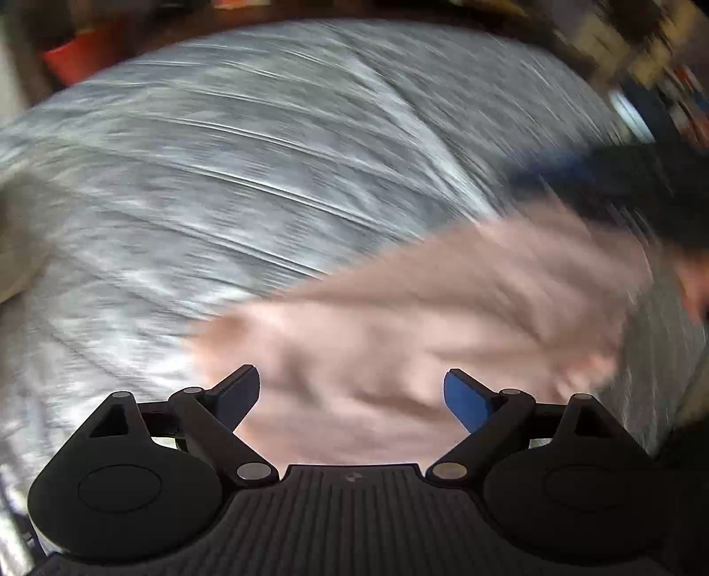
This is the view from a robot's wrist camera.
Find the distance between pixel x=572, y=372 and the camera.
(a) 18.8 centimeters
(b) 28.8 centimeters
a
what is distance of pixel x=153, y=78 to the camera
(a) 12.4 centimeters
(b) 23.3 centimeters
b
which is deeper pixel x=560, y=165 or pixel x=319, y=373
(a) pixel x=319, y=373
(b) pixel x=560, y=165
b
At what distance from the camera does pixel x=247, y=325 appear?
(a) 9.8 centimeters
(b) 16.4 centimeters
b
